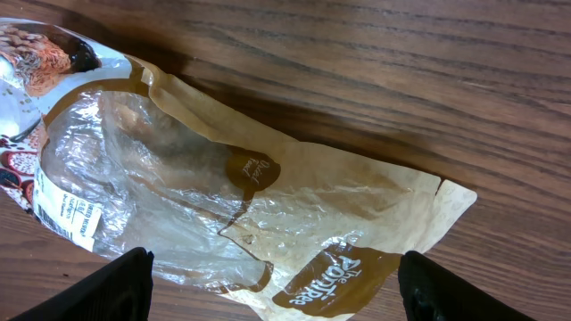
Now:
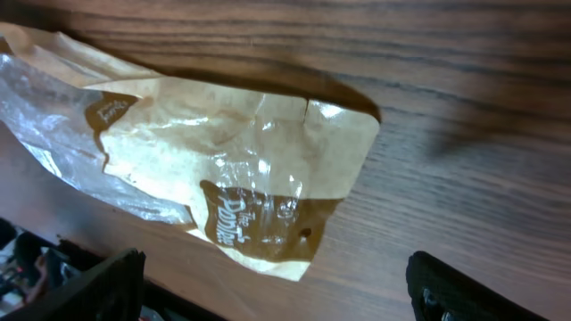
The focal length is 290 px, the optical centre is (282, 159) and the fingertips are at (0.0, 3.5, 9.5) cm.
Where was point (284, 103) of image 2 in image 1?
[430, 180]
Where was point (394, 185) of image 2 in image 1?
[464, 242]
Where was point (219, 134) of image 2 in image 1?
[379, 201]
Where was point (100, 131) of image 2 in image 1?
[253, 191]
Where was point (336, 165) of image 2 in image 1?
[436, 227]
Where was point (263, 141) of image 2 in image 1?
[412, 208]
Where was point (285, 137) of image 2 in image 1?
[424, 206]
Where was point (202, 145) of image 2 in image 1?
[363, 211]
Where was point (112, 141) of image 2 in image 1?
[266, 202]
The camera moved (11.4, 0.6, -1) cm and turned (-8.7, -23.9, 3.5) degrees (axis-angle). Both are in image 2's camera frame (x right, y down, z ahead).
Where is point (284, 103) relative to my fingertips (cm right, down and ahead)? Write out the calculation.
In image 1: (430, 180)
Lens distortion: small
Corrected for the turn = (430, 180) rotated by (8.7, 23.9, -3.5) degrees = (640, 117)
Disparity in x = 640 - 284 = 356 px
Pixels from centre = 640 - 282 = 358 px
Depth = (focal length * move right - pixels from centre * move ahead) / disparity = (290 * 11.4 - 358 * (-1)) / 356 = (3306 - (-358)) / 356 = 3664 / 356 = 10.3 cm
Right of the camera = (x - centre x) * depth / focal length = (284 - 282) * 10.3 / 290 = 0.1 cm
Down from the camera = (y - centre y) * depth / focal length = (103 - 159) * 10.3 / 290 = -2.0 cm
Offset = (right, down, depth) - fingertips = (0.1, -2.0, 10.3) - (0.0, 3.5, 9.5) = (0.1, -5.5, 0.8) cm
Between the fingers? no
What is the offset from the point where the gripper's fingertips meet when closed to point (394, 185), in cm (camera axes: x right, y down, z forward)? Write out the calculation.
In image 1: (464, 242)
Lens distortion: small
Corrected for the turn = (464, 242) rotated by (8.7, 23.9, -3.5) degrees = (704, 204)
Disparity in x = 704 - 394 = 310 px
Pixels from centre = 704 - 282 = 422 px
Depth = (focal length * move right - pixels from centre * move ahead) / disparity = (290 * 11.4 - 422 * (-1)) / 310 = (3306 - (-422)) / 310 = 3728 / 310 = 12.0 cm
Right of the camera = (x - centre x) * depth / focal length = (394 - 282) * 12.0 / 290 = 4.6 cm
Down from the camera = (y - centre y) * depth / focal length = (185 - 159) * 12.0 / 290 = 1.1 cm
Offset = (right, down, depth) - fingertips = (4.6, 1.1, 12.0) - (0.0, 3.5, 9.5) = (4.6, -2.4, 2.5) cm
Between the fingers? no
